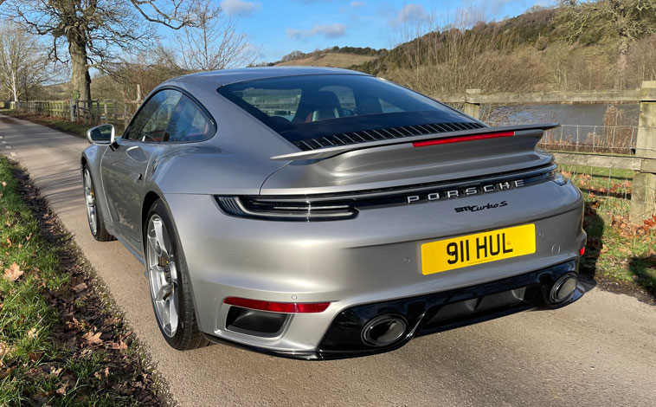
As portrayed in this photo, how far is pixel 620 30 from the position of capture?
2811 cm

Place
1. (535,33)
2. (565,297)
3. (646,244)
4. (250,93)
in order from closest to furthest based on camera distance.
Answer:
1. (565,297)
2. (250,93)
3. (646,244)
4. (535,33)

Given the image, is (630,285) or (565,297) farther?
(630,285)

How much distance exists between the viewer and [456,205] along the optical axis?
1968 mm

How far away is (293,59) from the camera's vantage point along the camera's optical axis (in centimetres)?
2836

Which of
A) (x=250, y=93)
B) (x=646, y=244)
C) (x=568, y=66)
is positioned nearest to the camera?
(x=250, y=93)

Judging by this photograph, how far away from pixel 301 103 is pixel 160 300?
1.33 m

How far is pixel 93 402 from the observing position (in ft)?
6.88

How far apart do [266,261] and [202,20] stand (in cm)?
1835

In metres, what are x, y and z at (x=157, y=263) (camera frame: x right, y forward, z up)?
(-0.95, 2.80, -0.34)

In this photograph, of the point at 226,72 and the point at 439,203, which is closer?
the point at 439,203

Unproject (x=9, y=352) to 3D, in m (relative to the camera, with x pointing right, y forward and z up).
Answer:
(-1.59, 2.50, -0.74)

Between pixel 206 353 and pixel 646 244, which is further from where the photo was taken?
pixel 646 244

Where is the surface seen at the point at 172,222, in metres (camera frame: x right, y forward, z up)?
(-0.71, 2.29, -0.09)

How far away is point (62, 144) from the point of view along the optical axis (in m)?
14.9

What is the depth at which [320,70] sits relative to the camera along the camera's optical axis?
3.27 metres

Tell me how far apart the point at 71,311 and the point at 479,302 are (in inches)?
97.0

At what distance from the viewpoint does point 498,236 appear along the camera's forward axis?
2027 mm

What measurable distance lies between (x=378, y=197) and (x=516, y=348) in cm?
128

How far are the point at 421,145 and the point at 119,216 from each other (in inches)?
95.6

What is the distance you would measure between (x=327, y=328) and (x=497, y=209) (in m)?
0.84

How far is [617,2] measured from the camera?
2775 cm

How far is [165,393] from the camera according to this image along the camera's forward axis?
2.24 metres
